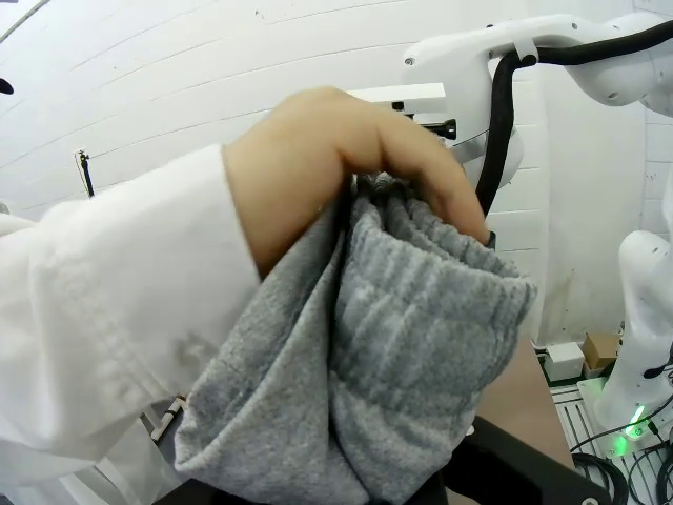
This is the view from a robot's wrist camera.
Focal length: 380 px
In this image, the depth of point <157, 23> is roughly 1.48 metres.
In this photo, of point <653, 255> and point <195, 67>, the one closer to the camera is point <653, 255>.
From the lens, point <250, 121> is about 1.63 metres away.
The distance from the camera to point <43, 81> is 1.65 metres.
The estimated depth of point <18, 130> from the camera is 1.81 metres.
Relative to the camera, point <582, 270> sits at a depth of 1.61 metres.
The segment joining point <18, 130> and point <195, 67> has a length of 1.49 metres.
